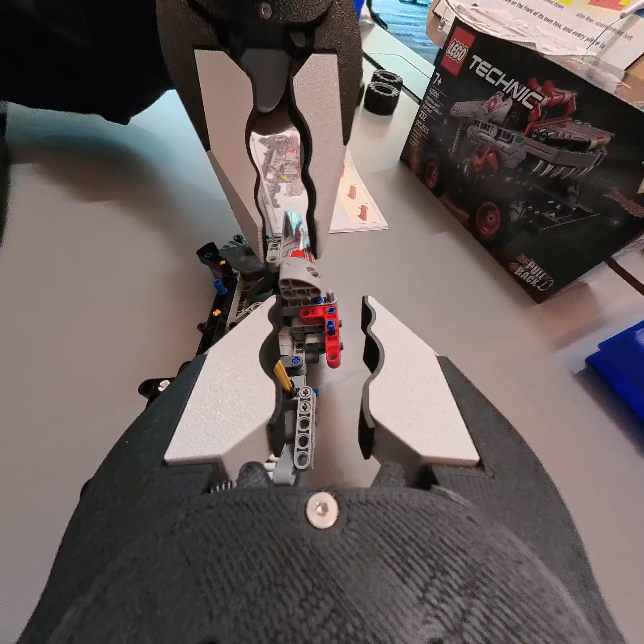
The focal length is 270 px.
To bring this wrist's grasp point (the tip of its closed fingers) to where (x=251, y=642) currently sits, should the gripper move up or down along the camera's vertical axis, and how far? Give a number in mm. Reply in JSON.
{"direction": "down", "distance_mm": 58}

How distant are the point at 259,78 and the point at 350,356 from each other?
0.187 m

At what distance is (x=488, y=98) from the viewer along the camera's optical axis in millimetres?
259

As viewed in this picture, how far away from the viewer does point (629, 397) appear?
0.721 ft

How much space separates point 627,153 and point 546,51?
114 mm

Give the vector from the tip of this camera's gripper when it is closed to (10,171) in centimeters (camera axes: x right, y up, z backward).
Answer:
(-28.8, 12.5, -9.7)

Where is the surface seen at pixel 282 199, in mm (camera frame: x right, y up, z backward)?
(-43, 132, -292)

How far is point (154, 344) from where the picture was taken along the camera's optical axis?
19.0 cm

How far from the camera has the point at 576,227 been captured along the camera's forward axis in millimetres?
228

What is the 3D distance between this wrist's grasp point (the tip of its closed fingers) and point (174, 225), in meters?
0.184

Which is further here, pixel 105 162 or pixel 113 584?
pixel 105 162

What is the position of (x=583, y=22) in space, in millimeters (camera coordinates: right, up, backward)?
(276, 316, -285)

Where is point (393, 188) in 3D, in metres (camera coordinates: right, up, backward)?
(0.090, 0.169, -0.341)

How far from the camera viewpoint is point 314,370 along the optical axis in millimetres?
199

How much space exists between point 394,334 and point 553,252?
0.806 ft

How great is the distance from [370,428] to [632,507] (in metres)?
0.249

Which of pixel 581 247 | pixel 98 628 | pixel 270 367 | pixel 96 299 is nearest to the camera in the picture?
pixel 98 628

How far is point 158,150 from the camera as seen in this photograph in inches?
11.86

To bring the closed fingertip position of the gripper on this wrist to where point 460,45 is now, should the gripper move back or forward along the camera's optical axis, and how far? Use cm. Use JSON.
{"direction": "forward", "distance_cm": 11.5}

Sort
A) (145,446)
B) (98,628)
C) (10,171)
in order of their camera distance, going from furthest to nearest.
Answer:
(10,171) → (145,446) → (98,628)

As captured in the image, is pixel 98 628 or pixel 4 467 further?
pixel 4 467

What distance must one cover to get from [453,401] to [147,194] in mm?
317

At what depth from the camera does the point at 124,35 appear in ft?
0.660

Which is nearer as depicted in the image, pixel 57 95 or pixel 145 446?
pixel 145 446

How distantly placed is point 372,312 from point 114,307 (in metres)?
0.193

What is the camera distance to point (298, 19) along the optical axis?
0.420 feet

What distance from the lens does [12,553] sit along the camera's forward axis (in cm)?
12.7
